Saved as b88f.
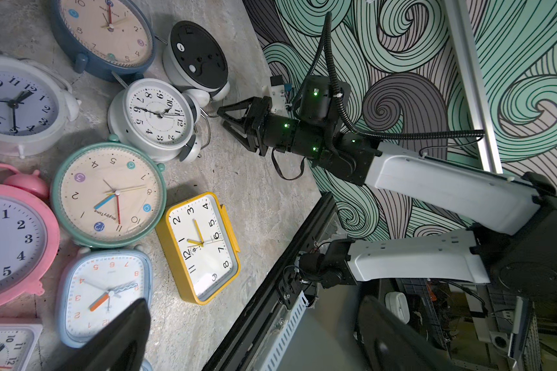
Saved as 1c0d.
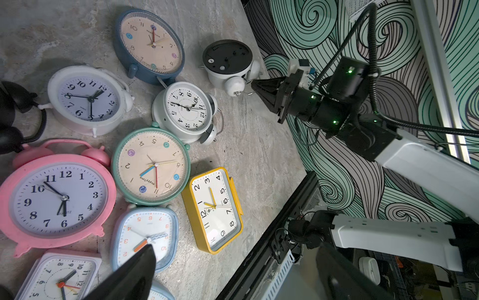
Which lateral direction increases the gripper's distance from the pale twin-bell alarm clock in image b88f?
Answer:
right
